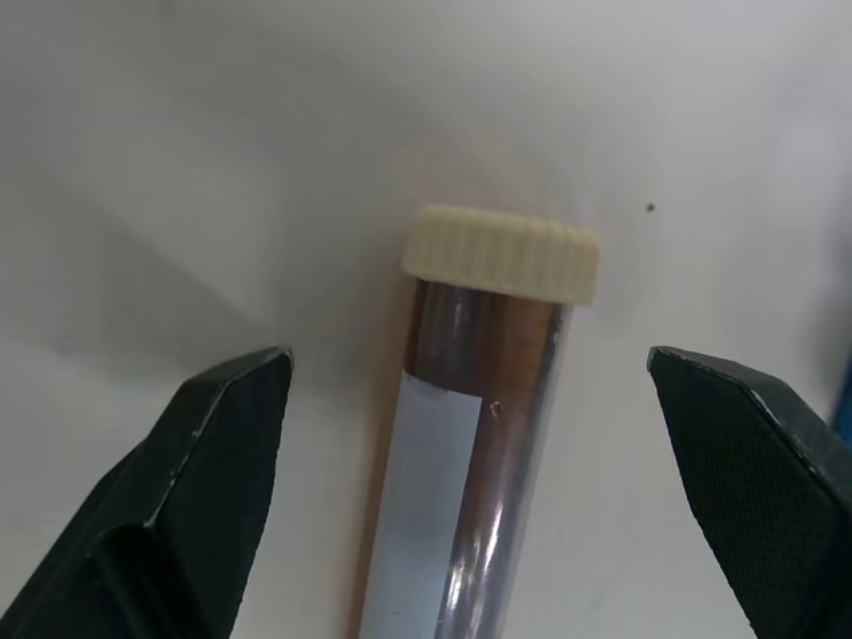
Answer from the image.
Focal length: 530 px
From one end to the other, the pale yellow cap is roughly 4 cm.
